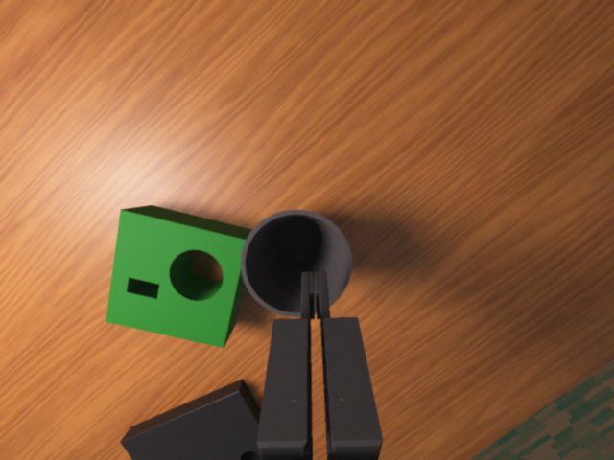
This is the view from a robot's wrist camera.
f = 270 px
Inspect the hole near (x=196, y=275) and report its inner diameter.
4.4 cm
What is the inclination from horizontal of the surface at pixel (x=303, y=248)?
0 deg
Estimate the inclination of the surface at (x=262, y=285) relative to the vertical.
7 deg
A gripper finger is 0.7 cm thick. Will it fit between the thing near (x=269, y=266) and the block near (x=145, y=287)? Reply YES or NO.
YES
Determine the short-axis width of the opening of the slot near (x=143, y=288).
1.3 cm
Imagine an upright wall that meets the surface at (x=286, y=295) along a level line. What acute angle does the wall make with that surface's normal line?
82 deg
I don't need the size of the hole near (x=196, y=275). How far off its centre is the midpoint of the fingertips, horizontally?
9.6 cm
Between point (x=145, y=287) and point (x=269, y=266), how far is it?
11.5 cm
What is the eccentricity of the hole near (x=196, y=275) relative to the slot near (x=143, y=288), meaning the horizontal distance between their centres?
4.6 cm
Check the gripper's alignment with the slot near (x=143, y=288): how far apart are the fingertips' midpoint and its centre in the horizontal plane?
14.1 cm
